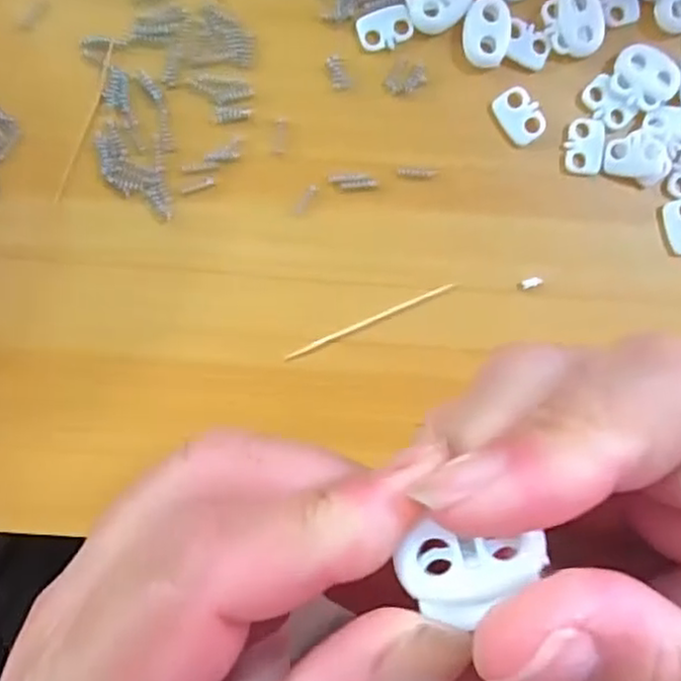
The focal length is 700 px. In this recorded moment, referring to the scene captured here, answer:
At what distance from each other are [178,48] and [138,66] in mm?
15

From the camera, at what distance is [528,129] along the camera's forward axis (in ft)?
0.77

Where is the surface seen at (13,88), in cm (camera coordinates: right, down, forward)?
(-10.9, -8.4, 23.1)

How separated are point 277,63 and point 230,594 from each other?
185mm

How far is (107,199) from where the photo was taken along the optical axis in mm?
233

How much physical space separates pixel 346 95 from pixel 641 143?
0.323ft

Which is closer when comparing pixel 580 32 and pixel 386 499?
pixel 386 499

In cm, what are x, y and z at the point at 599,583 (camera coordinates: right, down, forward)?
(3.6, 3.4, 9.8)

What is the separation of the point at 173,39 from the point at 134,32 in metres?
0.01

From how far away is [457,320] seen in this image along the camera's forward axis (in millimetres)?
237

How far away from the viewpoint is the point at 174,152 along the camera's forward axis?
9.09 inches

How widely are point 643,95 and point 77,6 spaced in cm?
19.0

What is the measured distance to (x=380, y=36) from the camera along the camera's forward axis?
23.2cm

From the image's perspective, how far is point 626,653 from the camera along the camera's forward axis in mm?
97

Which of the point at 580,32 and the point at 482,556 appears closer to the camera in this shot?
the point at 482,556

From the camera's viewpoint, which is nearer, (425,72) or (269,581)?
(269,581)

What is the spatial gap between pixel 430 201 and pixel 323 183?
0.04 meters

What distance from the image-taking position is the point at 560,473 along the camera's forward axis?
95mm

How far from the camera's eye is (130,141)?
0.755ft

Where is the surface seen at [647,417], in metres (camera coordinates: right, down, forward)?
(0.042, 0.011, 0.097)

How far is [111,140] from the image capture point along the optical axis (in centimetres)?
23.0
